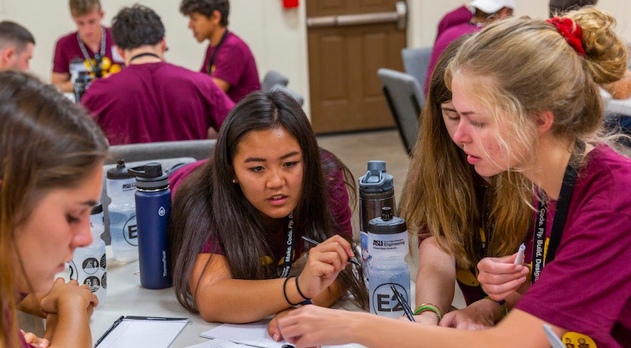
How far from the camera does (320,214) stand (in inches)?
82.9

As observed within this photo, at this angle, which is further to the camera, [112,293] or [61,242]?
[112,293]

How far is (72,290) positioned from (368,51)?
18.5ft

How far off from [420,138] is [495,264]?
1.66 ft

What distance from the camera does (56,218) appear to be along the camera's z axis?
102 centimetres

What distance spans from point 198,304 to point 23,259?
92 cm

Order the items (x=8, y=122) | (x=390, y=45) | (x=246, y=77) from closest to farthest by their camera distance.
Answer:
(x=8, y=122) < (x=246, y=77) < (x=390, y=45)

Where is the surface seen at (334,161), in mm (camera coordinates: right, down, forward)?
(51, -34, 2215)

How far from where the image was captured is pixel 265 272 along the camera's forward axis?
2.01 meters

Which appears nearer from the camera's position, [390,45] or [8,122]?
[8,122]

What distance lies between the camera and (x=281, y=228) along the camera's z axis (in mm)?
2119

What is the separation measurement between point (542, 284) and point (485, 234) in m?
0.59

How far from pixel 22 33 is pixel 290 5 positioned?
267 centimetres

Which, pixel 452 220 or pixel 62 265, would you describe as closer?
pixel 62 265

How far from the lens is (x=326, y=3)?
6990 mm

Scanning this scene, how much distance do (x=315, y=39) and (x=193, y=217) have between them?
5.23 m

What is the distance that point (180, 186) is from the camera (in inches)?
84.6

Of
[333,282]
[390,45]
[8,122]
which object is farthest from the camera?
[390,45]

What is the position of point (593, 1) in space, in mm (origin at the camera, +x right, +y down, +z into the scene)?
(1656, -1028, 4926)

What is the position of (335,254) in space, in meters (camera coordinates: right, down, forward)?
(0.04, 0.17, 1.75)

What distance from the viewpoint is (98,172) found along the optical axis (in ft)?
3.57

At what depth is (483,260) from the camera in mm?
1724

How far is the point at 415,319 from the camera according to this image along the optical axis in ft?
5.95
